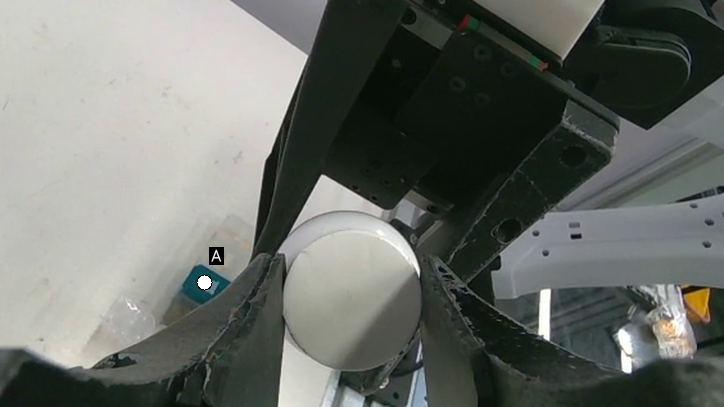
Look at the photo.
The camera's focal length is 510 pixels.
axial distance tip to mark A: 12.5 cm.
